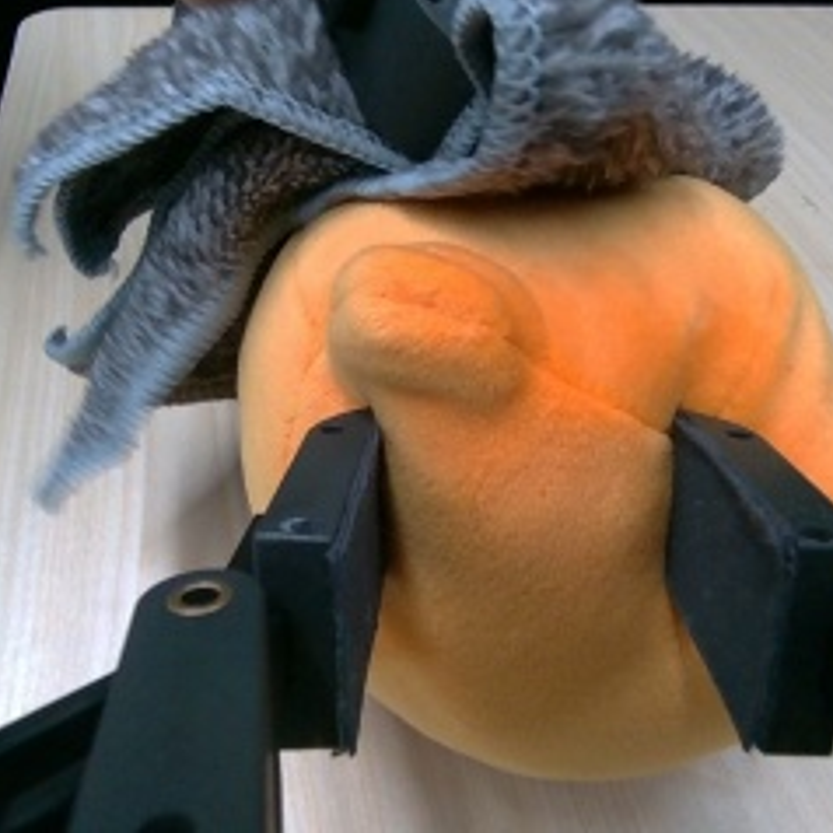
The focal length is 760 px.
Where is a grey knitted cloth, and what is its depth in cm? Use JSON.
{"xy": [614, 127], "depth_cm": 8.9}
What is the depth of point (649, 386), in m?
0.09
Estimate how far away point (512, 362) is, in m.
0.09
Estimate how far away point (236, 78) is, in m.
0.11
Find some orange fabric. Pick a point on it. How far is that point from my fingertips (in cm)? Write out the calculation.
Where the fingertips would meet: at (511, 457), depth ≈ 11.2 cm
Orange fabric: at (530, 320), depth ≈ 8.9 cm
Ahead = object depth - fingertip depth = 8.9 - 11.2 = -2.3 cm
Right of the fingertips ≈ 0.0 cm
Down from the fingertips ≈ -1.7 cm
Distance = √(ahead² + right² + down²) = √((-2.3)² + 0.0² + (-1.7)²) = 2.9 cm
